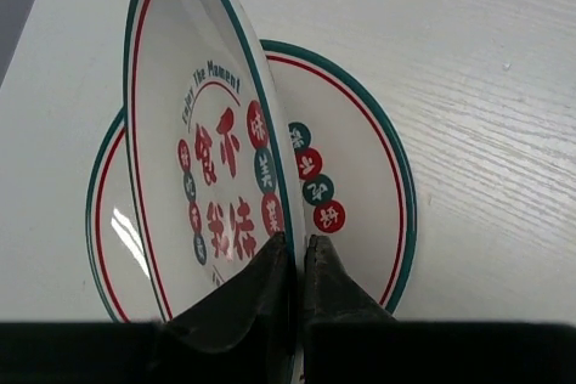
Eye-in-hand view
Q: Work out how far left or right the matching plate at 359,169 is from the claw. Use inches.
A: Right by 1.0in.
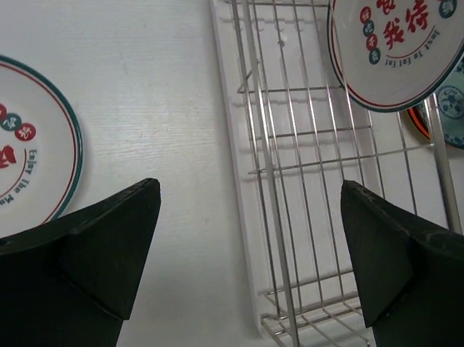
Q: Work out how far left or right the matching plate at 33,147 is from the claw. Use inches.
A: Left by 8.8in.
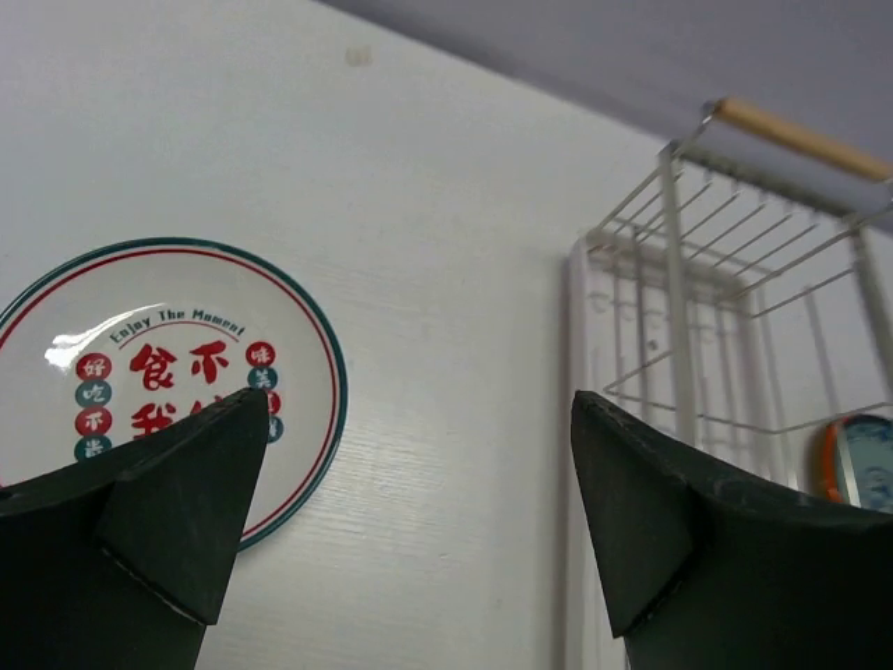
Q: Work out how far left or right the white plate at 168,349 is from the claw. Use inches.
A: Left by 6.4in.
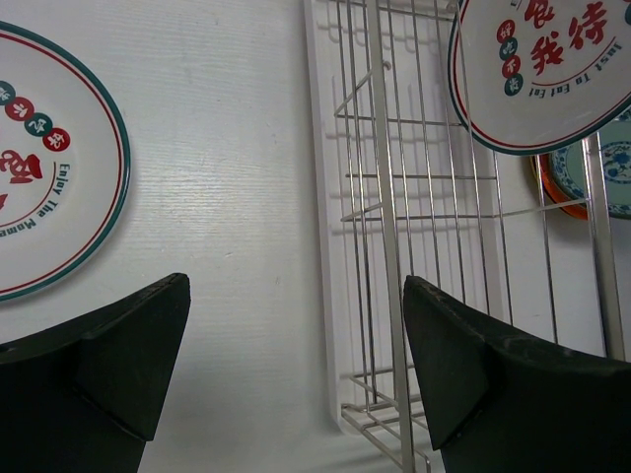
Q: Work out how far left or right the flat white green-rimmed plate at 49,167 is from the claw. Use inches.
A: Left by 7.5in.
